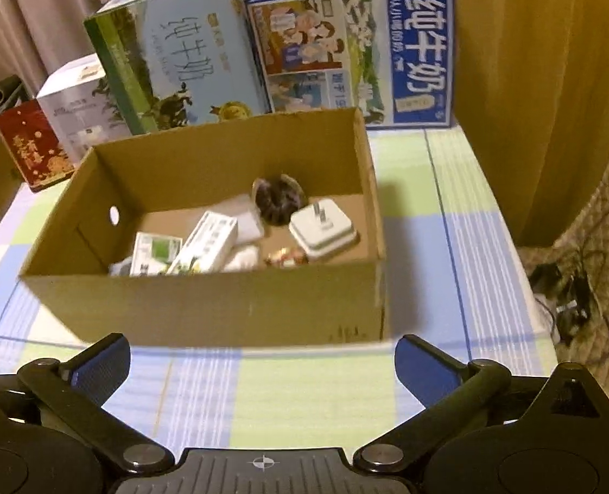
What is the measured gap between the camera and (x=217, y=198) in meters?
0.526

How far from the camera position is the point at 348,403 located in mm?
348

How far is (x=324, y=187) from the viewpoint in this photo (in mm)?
510

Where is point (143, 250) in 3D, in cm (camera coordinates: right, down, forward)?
(-18.2, 0.4, 43.8)

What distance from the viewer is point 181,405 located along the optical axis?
1.193 ft

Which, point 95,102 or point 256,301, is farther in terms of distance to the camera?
point 95,102

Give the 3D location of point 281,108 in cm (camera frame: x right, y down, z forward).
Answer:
(-3.3, -21.1, 59.5)

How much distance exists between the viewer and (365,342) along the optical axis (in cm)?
38.4

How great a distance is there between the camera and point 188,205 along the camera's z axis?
53.7 centimetres

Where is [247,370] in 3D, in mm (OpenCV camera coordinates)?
(-54, 121, 384)

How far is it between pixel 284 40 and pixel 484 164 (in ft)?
1.602

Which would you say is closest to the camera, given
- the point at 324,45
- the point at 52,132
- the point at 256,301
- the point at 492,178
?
the point at 256,301

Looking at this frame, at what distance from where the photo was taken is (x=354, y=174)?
49.3 cm

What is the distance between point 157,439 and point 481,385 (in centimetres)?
35.1

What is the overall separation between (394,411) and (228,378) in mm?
162

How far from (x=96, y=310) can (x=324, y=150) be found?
305 mm

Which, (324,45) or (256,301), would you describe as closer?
(256,301)

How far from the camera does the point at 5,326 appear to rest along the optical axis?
17.53 inches

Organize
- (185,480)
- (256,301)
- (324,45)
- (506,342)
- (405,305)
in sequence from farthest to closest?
(324,45) → (405,305) → (506,342) → (256,301) → (185,480)

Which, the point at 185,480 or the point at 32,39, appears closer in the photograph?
the point at 185,480

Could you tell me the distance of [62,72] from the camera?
53.4 cm

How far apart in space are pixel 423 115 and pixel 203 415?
50.7 centimetres

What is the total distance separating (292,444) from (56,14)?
1655 millimetres
